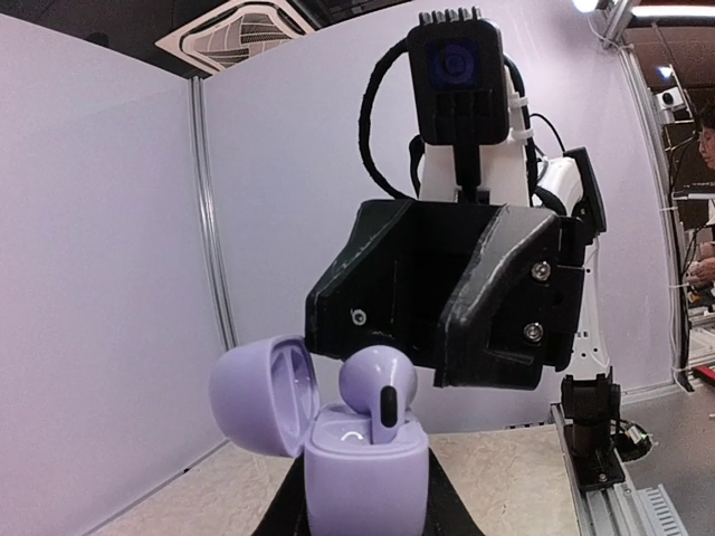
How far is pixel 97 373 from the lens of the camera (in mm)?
590

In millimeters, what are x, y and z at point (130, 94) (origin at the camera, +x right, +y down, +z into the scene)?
(-515, -394, 727)

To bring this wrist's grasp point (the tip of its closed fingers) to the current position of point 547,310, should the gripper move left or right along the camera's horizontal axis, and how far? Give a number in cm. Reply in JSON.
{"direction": "right", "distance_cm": 7.2}

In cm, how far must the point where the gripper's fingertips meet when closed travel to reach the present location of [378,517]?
3.6

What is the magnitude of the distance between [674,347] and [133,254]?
1124 millimetres

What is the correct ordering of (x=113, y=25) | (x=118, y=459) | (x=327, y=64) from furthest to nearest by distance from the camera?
1. (x=113, y=25)
2. (x=327, y=64)
3. (x=118, y=459)

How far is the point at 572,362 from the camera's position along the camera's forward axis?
48.3 cm

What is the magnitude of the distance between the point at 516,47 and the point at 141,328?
96.4 centimetres

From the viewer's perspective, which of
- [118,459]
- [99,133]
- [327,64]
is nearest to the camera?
[118,459]

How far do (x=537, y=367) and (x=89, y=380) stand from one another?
71.3cm

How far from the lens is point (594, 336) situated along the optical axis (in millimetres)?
467

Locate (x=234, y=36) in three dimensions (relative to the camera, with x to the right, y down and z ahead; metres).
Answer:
(-0.803, -1.501, 2.155)

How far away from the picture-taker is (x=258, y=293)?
93.0 centimetres

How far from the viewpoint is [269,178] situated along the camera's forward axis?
0.897m

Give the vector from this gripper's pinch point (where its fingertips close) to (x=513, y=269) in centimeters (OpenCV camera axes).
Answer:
(4.4, -5.1, 1.5)

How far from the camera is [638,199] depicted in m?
0.635

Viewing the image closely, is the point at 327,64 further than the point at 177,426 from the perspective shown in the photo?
Yes

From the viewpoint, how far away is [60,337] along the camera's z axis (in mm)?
531

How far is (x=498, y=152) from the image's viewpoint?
0.157 metres

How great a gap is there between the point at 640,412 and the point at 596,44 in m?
0.739

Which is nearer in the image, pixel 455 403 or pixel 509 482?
pixel 509 482

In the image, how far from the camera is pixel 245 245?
3.063 ft

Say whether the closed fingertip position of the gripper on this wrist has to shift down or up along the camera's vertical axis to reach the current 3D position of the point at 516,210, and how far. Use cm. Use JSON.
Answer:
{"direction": "up", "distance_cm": 7.1}

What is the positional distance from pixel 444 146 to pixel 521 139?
1.35 inches

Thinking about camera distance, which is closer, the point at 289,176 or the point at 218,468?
the point at 218,468

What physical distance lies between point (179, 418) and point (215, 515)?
29.0cm

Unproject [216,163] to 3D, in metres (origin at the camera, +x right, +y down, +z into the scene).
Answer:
(-0.366, -0.271, 0.946)
